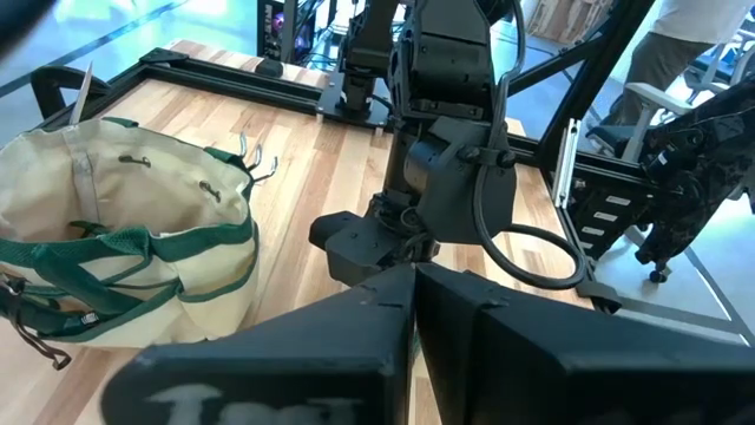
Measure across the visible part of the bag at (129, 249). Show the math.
Physical size ~ 17.8 cm
Edges: (129, 125), (129, 346)
Size in the image = 346 - 125 = 221 px
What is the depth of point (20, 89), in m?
1.879
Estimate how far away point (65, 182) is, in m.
0.321
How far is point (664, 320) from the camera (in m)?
1.664
